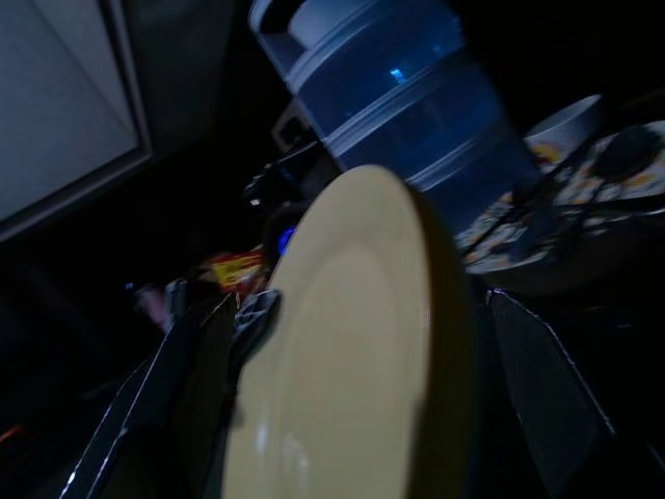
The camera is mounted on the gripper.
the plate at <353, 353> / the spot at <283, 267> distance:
10.3cm
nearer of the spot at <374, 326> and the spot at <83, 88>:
the spot at <374, 326>
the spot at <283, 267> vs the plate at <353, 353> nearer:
the plate at <353, 353>
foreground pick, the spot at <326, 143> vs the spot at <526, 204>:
the spot at <526, 204>
